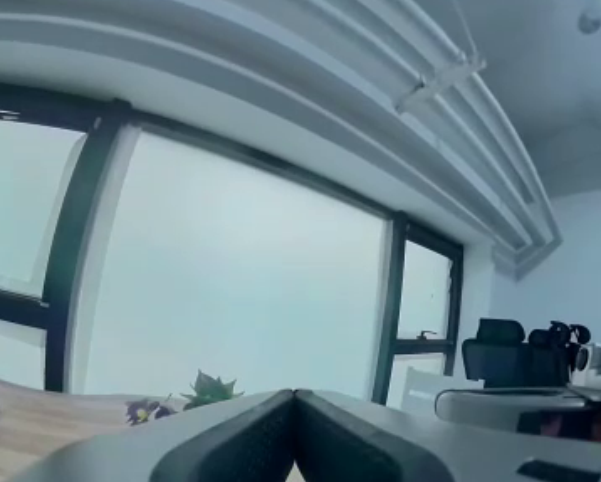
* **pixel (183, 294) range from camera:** 0.986 m.
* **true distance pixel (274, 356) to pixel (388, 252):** 0.968 m.
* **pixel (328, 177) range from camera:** 1.384 m.
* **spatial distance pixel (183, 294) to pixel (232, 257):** 0.273 m.
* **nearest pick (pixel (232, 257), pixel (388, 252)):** Pixel (232, 257).
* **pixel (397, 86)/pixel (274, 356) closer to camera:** Pixel (397, 86).
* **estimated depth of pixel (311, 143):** 1.103 m.
